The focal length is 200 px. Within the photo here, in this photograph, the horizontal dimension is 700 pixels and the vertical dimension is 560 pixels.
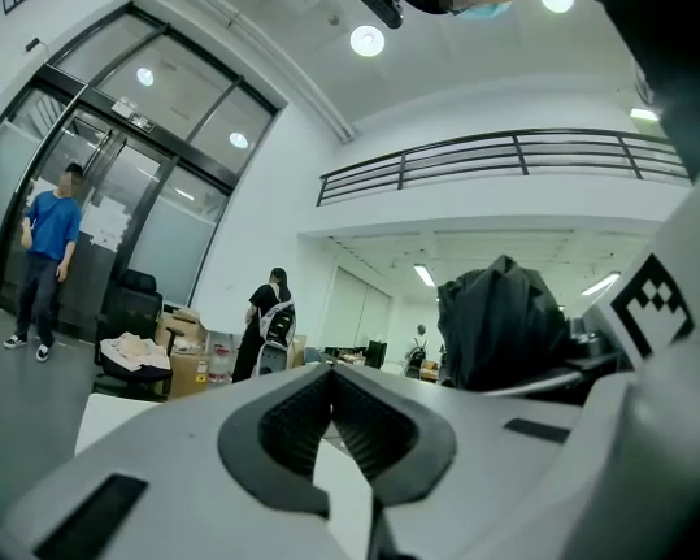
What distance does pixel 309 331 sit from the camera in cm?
355.7

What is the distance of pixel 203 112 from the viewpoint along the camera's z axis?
1.830m

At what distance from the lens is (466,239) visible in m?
2.545

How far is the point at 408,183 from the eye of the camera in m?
2.452

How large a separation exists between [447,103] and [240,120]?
3.433 m

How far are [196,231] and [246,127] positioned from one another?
1.918m

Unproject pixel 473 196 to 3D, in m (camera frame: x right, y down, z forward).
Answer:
(1.306, -0.852, 1.799)

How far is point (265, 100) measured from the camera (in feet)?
8.339

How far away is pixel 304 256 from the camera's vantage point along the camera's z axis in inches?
130.28

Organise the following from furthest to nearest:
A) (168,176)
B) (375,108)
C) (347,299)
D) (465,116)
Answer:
(347,299)
(375,108)
(465,116)
(168,176)

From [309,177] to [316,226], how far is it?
1048 millimetres

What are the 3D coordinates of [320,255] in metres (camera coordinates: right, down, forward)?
(-0.557, -0.462, 3.610)

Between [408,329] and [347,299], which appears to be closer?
[347,299]

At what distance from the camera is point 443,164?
7.126 ft

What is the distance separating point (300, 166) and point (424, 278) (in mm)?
3020

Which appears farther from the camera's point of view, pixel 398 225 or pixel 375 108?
pixel 375 108

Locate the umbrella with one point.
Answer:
[501, 321]

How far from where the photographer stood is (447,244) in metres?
2.838
